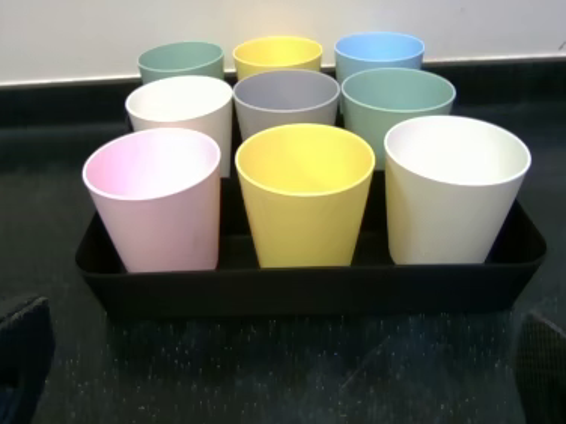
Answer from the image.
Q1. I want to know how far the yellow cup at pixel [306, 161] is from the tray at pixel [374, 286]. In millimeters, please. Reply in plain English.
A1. The vector from the yellow cup at pixel [306, 161] to the tray at pixel [374, 286] has a length of 86 millimeters.

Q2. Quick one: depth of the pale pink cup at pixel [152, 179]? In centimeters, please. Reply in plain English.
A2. The distance between the lens and the pale pink cup at pixel [152, 179] is 30.6 centimeters.

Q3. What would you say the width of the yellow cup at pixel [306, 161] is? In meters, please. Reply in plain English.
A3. The real-world width of the yellow cup at pixel [306, 161] is close to 0.065 meters.

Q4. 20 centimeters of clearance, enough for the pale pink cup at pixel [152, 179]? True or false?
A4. True.

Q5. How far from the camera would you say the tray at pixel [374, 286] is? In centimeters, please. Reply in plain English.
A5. The range from the camera to the tray at pixel [374, 286] is 26.7 centimeters.

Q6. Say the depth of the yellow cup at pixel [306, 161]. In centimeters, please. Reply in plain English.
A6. From the lens, the yellow cup at pixel [306, 161] is about 30.4 centimeters away.

